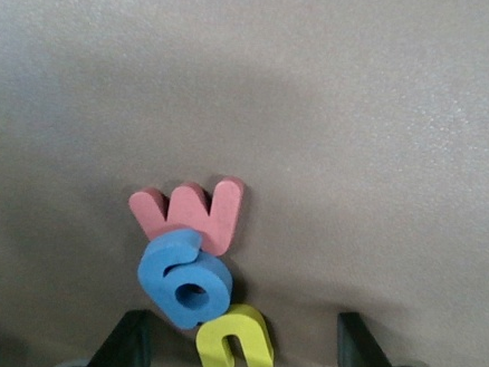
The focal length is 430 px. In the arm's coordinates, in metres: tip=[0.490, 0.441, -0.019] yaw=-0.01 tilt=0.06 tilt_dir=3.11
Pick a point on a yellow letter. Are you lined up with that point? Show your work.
Yellow letter: pixel (233, 320)
Spot straight below the gripper: (244, 324)
Error right in the image ≈ 0.000 m
Error up in the image ≈ 0.012 m
Image right, in the arm's axes = (cos(yaw), sin(yaw)) = (cos(-0.01), sin(-0.01)) = (1.000, -0.010)
Image up, in the arm's axes = (-sin(yaw), cos(yaw)) = (0.010, 1.000)
Move = error right × image right + error up × image up = 0.000 × (1.000, -0.010) + 0.012 × (0.010, 1.000) = (0.000, 0.012) m
New position = tip + move = (0.490, 0.441) + (0.000, 0.012) = (0.490, 0.453) m
Distance to move = √(0.000² + 0.012²) = 0.012 m
Lined up (within 0.02 m)? 0.012 < 0.02, so yes
